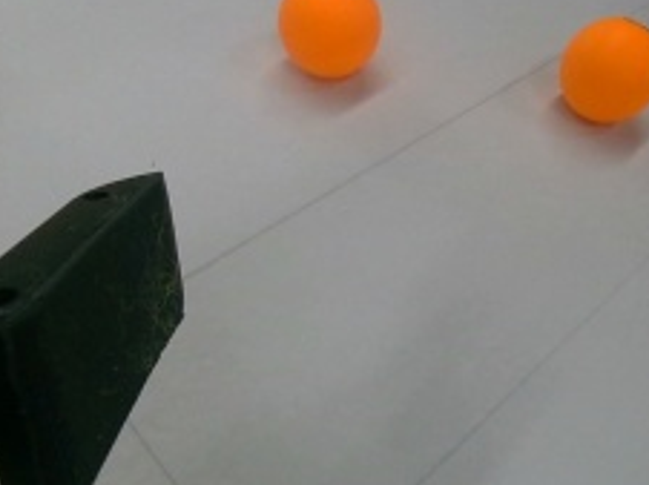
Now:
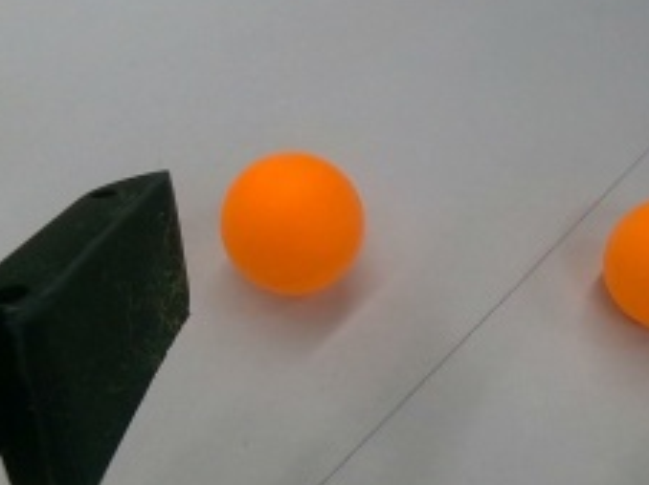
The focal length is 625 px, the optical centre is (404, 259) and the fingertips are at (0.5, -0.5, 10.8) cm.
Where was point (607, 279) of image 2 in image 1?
[564, 89]
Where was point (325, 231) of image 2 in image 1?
[353, 30]
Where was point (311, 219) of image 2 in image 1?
[343, 20]
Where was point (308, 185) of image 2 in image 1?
out of view
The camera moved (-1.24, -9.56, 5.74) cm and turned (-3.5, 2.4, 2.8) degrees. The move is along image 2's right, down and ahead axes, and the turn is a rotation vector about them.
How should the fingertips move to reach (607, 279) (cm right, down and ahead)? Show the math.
Match in image 1: (564, 89)
Lens distortion: small
Without the rotation = (564, 89) rotated by (3.5, -2.4, -2.8) degrees = (530, 42)
Disparity in y = 42 - 279 = -237 px
Pixels from centre = 42 - 259 = -217 px
Depth = (focal length × move down - pixels from centre × move ahead) / disparity = (625 × (-9.56) - (-217) × 5.74) / (-237) = (-5975 - (-1245.58)) / (-237) = -4729.42 / (-237) = 20.0 cm
Right of the camera = (x - centre x) × depth / focal length = (607 - 404) × 20.0 / 625 = 6.5 cm
Down from the camera = (y - centre y) × depth / focal length = (279 - 259) × 20.0 / 625 = 0.6 cm
From the fingertips = (right, down, depth) - fingertips = (6.5, 0.6, 20.0) - (0.5, -0.5, 10.8) = (6.0, 1.1, 9.2) cm
Would the fingertips close on that exact spot? no
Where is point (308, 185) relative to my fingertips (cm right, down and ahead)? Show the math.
Match in image 1: out of view, so can't triangulate
Estimated depth ≈ 16.5 cm
Right of the camera = (x - centre x) × depth / focal length = (308 - 404) × 16.5 / 625 = -2.5 cm
Down from the camera = (y - centre y) × depth / focal length = (185 - 259) × 16.5 / 625 = -2.0 cm
From the fingertips = (right, down, depth) - fingertips = (-2.5, -2.0, 16.5) - (0.5, -0.5, 10.8) = (-3.0, -1.5, 5.7) cm
Would the fingertips close on that exact spot? no
